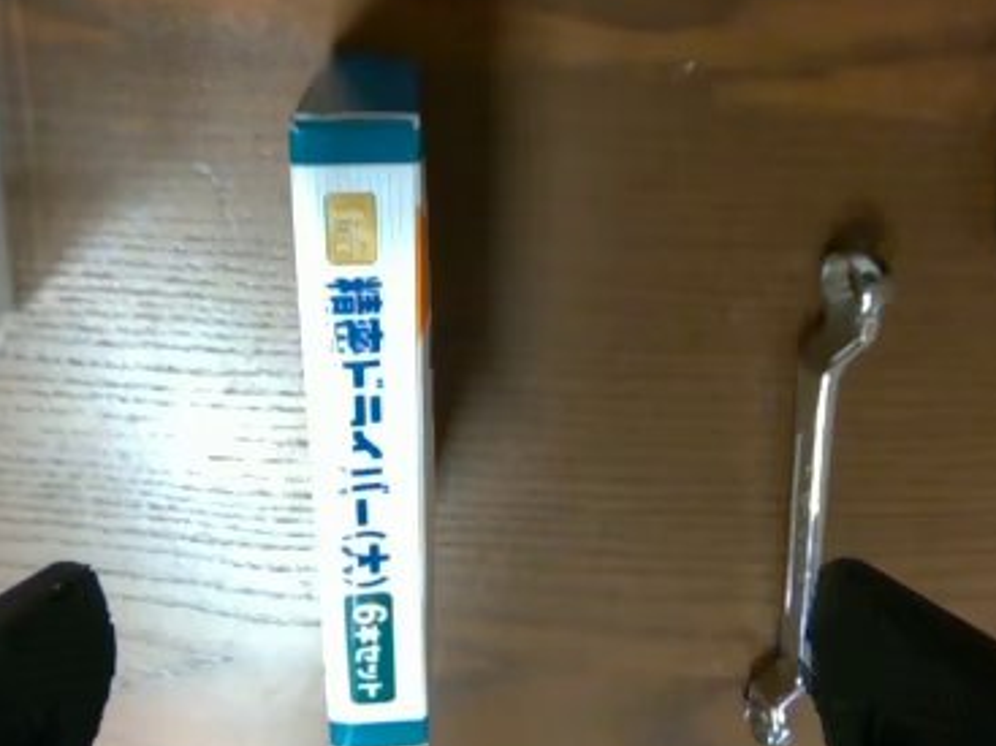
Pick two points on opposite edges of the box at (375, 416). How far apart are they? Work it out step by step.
Actual size ~ 2.1 cm
Opposite edges: (307, 420), (429, 414)
Size in pixels = sqrt((429 - 307)**2 + (420 - 414)**2) = 122 px
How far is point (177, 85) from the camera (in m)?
0.20
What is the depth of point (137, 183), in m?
0.21
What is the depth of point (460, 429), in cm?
24.1
